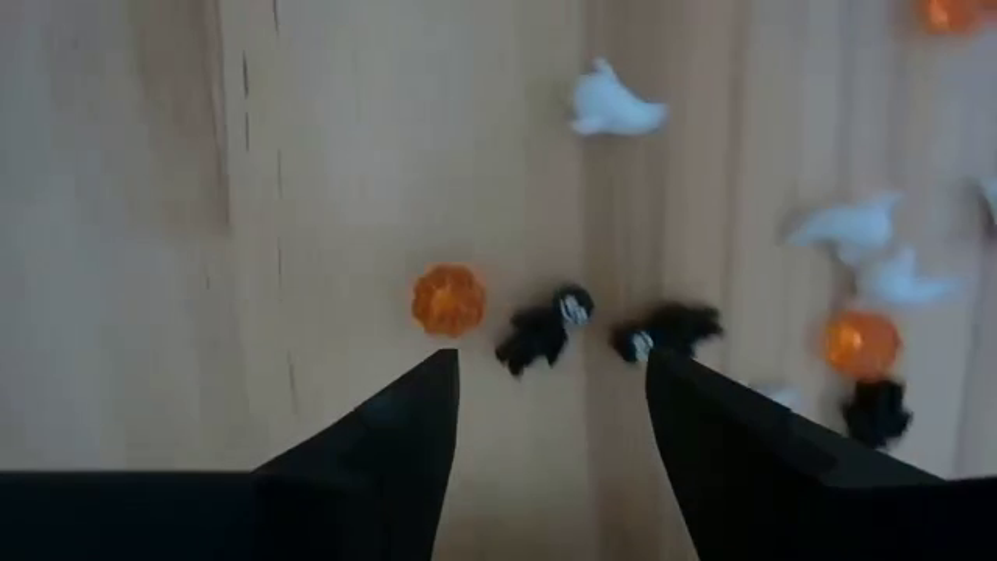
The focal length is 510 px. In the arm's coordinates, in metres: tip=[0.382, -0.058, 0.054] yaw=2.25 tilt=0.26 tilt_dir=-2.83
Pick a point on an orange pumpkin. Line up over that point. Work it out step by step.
Orange pumpkin: pixel (449, 299)
Spot straight below the gripper: (522, 323)
Gap right in the image: about -0.024 m
Gap up in the image: about 0.007 m
Image right, in the arm's axes = (cos(yaw), sin(yaw)) = (cos(2.25), sin(2.25)) = (-0.628, 0.778)
Image up, in the arm's axes = (-sin(yaw), cos(yaw)) = (-0.778, -0.628)
Move = gap right * image right + gap up * image up = -0.024 * (-0.628, 0.778) + 0.007 * (-0.778, -0.628) = (0.010, -0.023) m
New position = tip + move = (0.382, -0.058) + (0.010, -0.023) = (0.392, -0.081) m
Length of the move = sqrt(0.010^2 + (-0.023)^2) = 0.025 m
Already lined up (within 0.02 m)? 0.025 >= 0.02, so no
